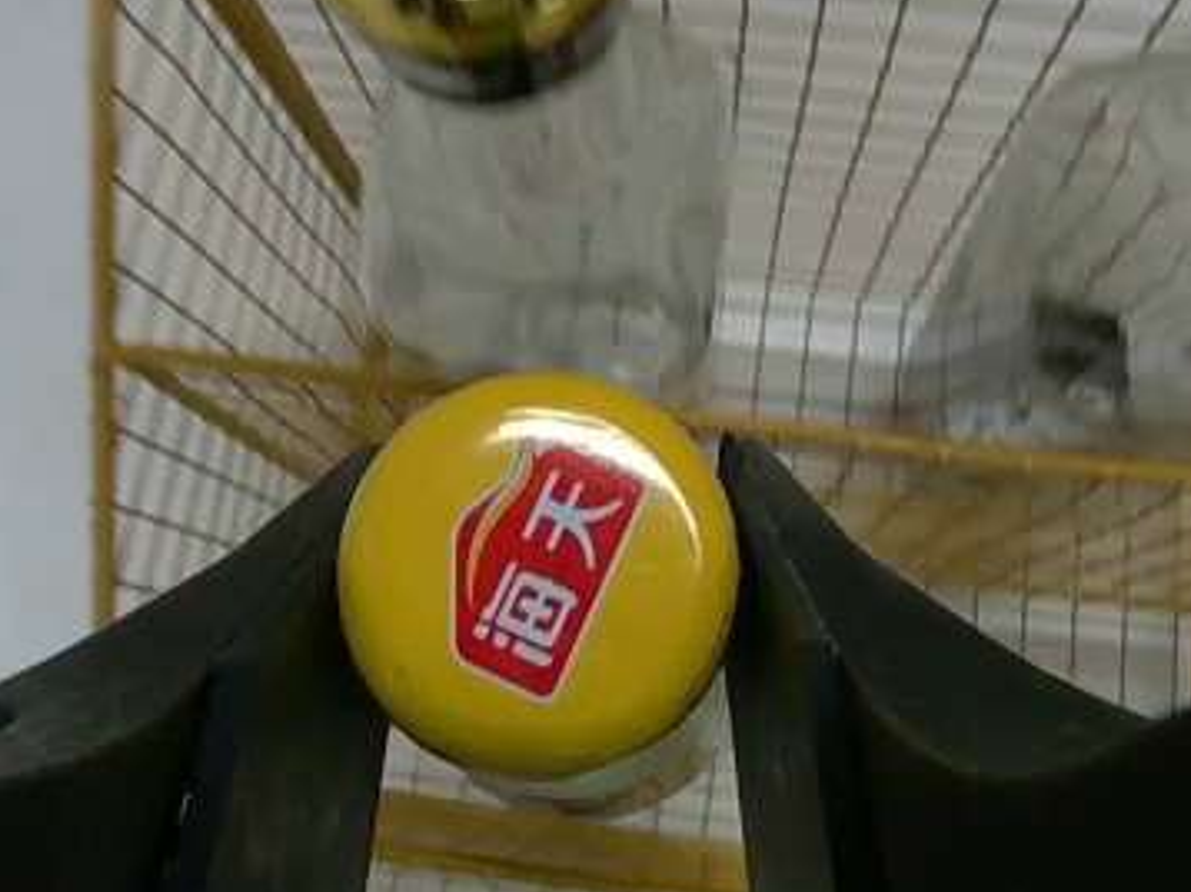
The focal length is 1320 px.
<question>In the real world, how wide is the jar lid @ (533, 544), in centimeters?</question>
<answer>about 3.2 centimeters</answer>
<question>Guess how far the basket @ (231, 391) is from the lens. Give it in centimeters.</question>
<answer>about 24.1 centimeters</answer>
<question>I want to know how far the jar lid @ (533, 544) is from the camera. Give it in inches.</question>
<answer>about 4.1 inches</answer>
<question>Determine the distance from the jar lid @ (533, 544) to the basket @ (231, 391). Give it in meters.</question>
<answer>about 0.151 meters</answer>
